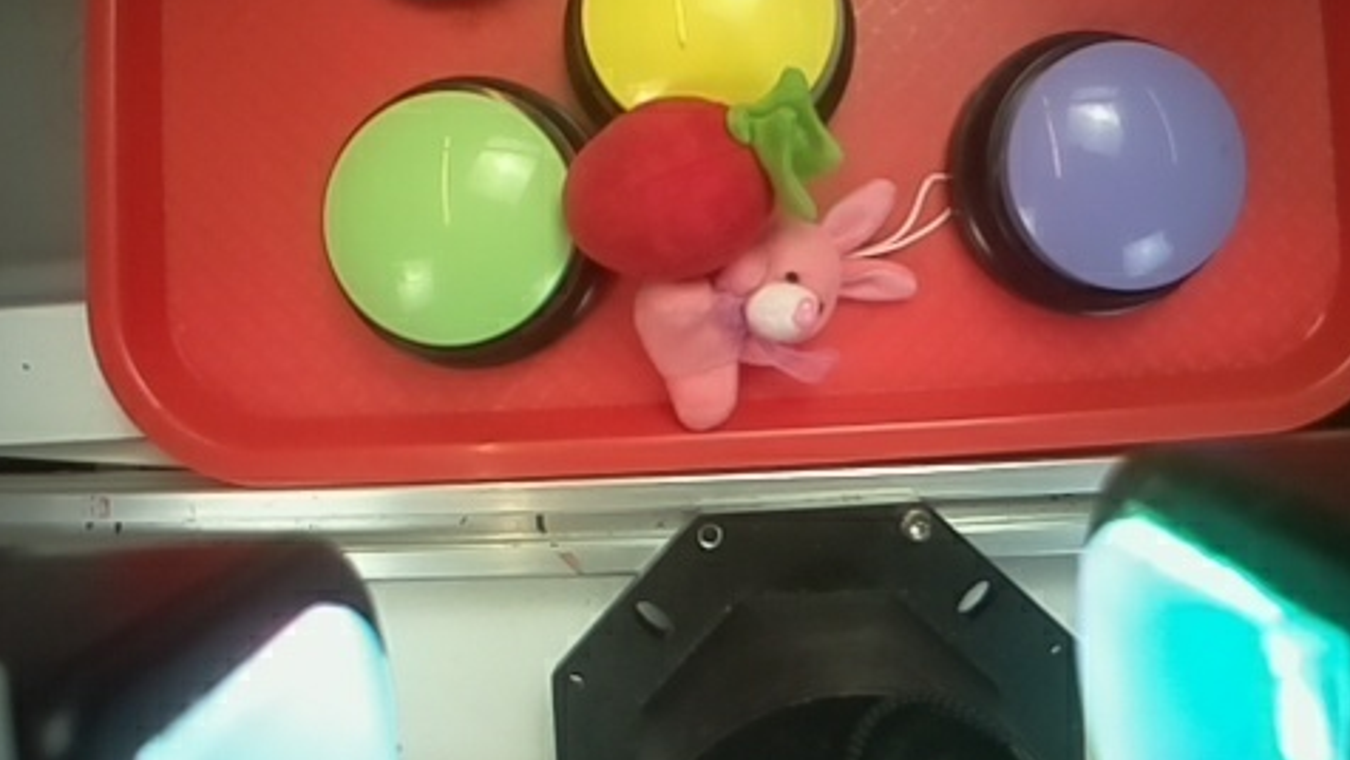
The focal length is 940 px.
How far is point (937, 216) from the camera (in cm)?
29.4
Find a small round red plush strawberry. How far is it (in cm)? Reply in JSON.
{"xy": [656, 191], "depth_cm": 22.9}
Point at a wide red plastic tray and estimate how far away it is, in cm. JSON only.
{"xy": [1192, 367], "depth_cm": 29.6}
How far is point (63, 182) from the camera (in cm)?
28.8
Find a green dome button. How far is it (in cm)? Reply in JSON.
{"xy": [449, 216], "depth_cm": 25.1}
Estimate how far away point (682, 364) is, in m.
0.26
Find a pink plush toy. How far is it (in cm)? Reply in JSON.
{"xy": [758, 307], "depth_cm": 25.7}
